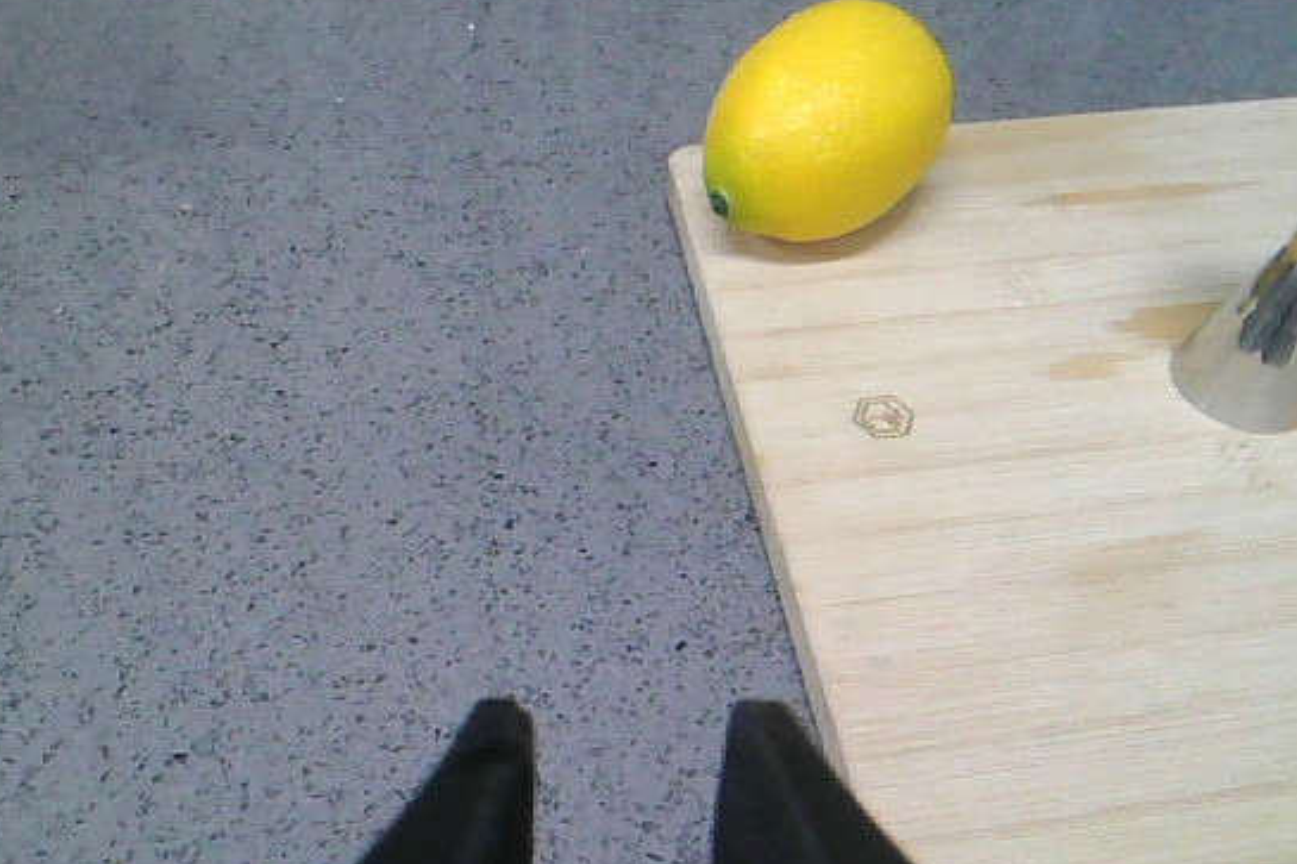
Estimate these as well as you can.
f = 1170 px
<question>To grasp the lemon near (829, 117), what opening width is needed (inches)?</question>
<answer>3.3</answer>
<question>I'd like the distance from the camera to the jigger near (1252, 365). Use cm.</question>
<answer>32.9</answer>
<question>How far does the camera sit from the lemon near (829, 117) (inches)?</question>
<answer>13.6</answer>
